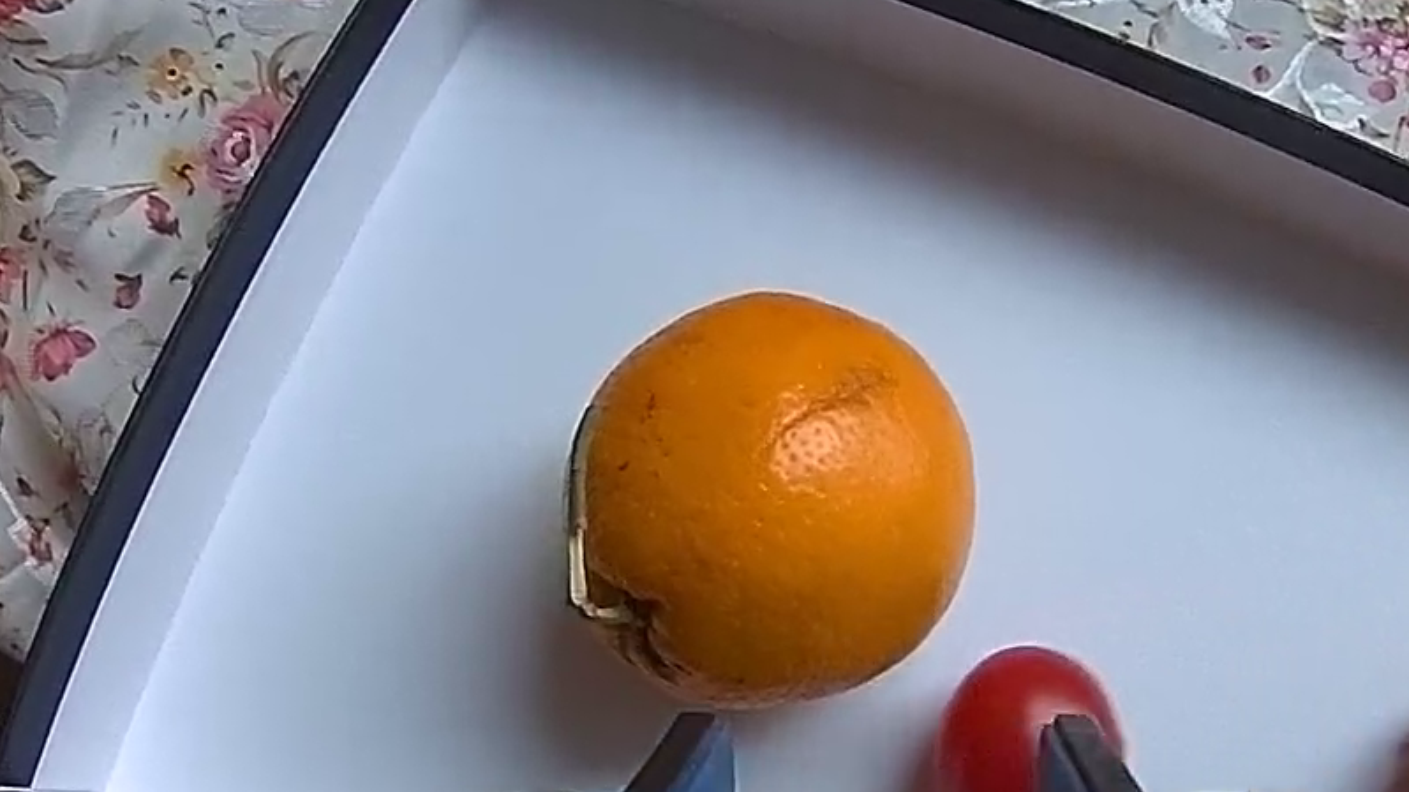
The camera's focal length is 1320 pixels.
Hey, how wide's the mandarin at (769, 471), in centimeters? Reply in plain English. The true width of the mandarin at (769, 471) is 6.2 cm.
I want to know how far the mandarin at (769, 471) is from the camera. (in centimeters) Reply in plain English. In camera coordinates, the mandarin at (769, 471) has a depth of 18.6 cm.
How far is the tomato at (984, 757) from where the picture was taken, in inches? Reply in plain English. From the lens, the tomato at (984, 757) is about 8.4 in away.
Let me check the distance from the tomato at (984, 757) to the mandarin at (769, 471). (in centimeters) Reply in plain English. Measured point to point, the tomato at (984, 757) and the mandarin at (769, 471) are 6.4 cm apart.
